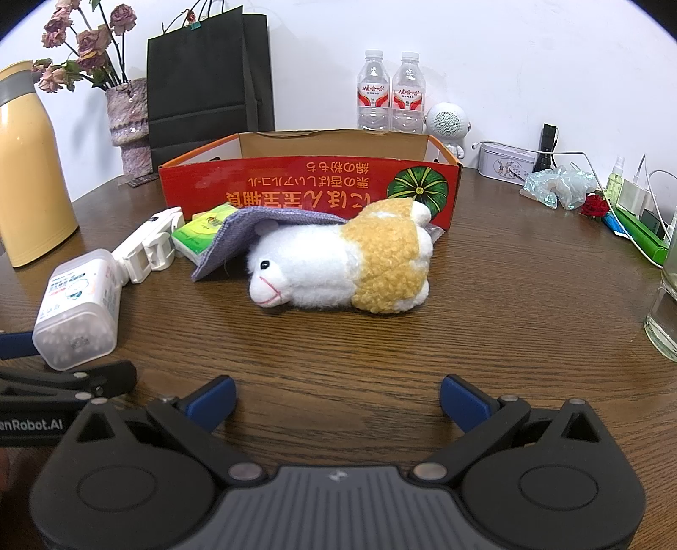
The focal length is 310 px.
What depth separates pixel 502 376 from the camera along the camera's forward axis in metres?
0.162

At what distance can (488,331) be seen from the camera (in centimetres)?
19.1

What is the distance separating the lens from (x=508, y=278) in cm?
24.0

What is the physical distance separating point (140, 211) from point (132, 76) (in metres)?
0.516

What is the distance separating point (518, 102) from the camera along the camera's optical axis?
460 millimetres

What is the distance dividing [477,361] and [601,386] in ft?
0.312

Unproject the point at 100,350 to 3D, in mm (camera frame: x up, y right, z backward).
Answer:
(-31, -163, -166)

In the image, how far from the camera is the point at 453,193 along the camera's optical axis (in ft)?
0.905

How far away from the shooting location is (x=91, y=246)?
1.004ft

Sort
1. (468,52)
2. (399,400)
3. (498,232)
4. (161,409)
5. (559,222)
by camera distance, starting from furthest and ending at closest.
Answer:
(468,52) > (559,222) > (498,232) > (399,400) > (161,409)

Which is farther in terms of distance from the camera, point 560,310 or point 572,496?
point 560,310

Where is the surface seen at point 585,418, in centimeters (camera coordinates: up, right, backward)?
(-3.2, 7.0, -6.5)

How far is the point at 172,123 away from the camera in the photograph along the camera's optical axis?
488 mm

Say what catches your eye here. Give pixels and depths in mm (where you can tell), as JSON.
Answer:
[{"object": "purple cloth", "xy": [250, 231], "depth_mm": 207}, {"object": "green tissue pack", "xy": [199, 235], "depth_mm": 241}, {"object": "round speaker", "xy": [449, 121], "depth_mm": 465}, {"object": "yellow flask", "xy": [26, 182]}, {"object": "black bag", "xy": [207, 81], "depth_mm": 430}, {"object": "glass", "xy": [664, 309]}]

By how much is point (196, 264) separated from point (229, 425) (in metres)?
0.167

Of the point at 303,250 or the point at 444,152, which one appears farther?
the point at 444,152

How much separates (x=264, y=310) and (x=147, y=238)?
0.137 meters

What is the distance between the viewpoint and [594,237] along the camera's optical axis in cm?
33.2
